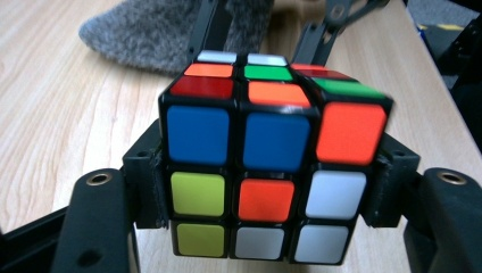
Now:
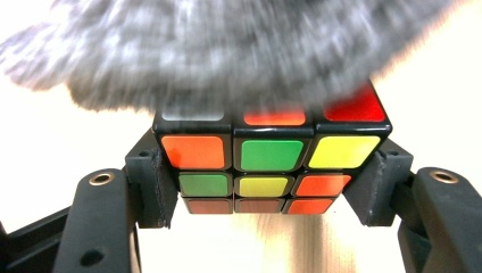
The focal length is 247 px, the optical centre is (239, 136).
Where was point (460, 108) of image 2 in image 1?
[416, 122]
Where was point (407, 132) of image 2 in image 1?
hidden
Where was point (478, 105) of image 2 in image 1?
[428, 119]
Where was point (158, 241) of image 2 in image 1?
hidden
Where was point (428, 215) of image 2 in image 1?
on the gripper
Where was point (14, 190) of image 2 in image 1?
out of view
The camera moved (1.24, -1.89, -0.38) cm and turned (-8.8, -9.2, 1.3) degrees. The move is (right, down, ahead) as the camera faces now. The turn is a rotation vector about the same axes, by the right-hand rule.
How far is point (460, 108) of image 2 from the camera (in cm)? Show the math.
Match in image 1: (416, 122)
Lens distortion: small
Corrected for the turn = (416, 122) rotated by (8.8, 9.2, -1.3) degrees = (489, 73)
Parallax in y = 73 - 108 = -35 px
Pixels from centre = 73 - 136 = -63 px
Depth = (focal length · move down - pixels from centre · move ahead) / parallax = (247 · (-1.89) - (-63) · (-0.38)) / (-35) = (-466.83 - 23.94) / (-35) = -490.77 / (-35) = 14.0 cm
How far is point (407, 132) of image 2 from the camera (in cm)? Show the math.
Match in image 1: hidden, so can't triangulate
Estimated depth ≈ 14.0 cm
